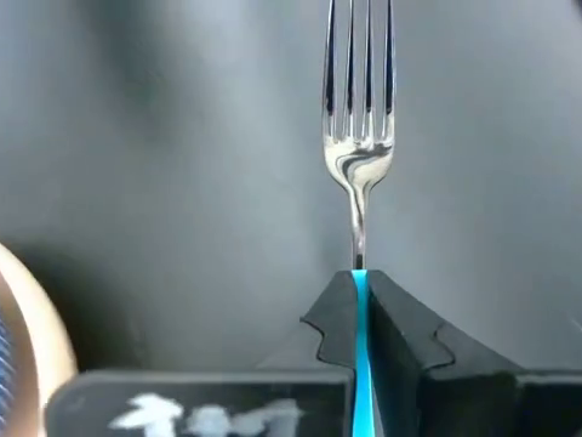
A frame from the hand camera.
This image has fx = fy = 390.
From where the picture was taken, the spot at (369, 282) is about 0.094 m away.
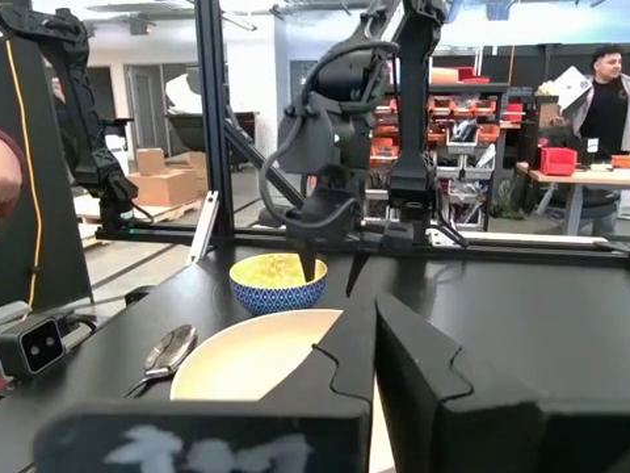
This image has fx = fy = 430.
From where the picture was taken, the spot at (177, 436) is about 0.035 m away.
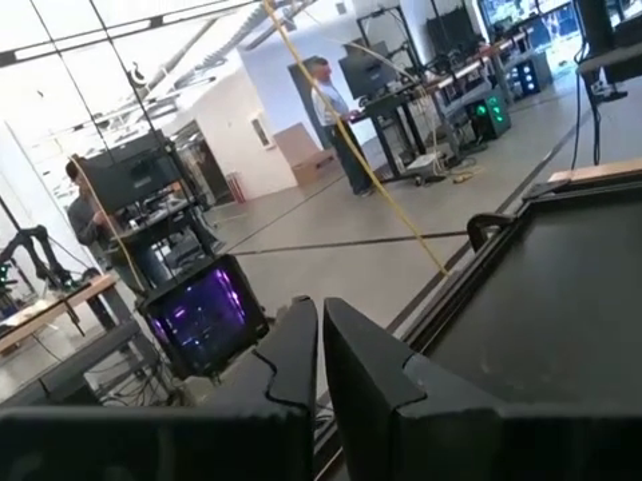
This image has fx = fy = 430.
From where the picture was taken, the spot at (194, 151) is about 6.139 m away.
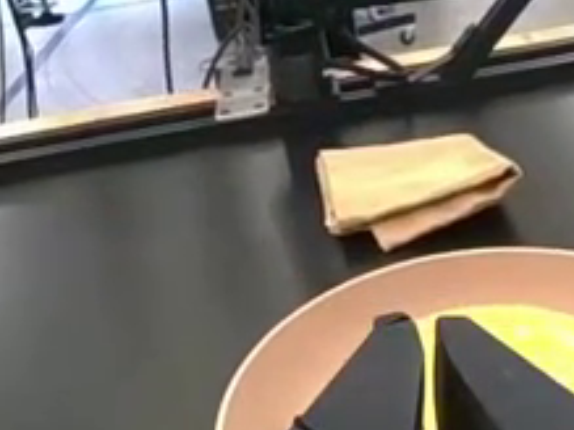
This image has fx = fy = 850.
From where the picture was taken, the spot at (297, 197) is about 0.633 m away.
